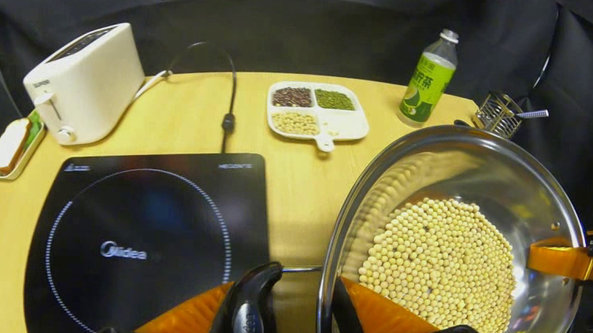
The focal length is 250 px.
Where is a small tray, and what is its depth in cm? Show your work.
Location: (343, 124)
Edges: (267, 113), (365, 119)
Size in pixels = sqrt((365 - 267)**2 + (119 - 113)**2) = 98 px
Real size ~ 15.3 cm
Depth = focal length * real size / size in pixels = 250 * 15.3 / 98 = 39.0 cm
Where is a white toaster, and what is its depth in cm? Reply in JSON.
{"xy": [102, 76], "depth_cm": 26.7}
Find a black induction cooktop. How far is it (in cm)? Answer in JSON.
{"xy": [153, 219], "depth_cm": 20.2}
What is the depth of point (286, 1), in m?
0.414
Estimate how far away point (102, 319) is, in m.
0.129
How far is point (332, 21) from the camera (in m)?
0.463
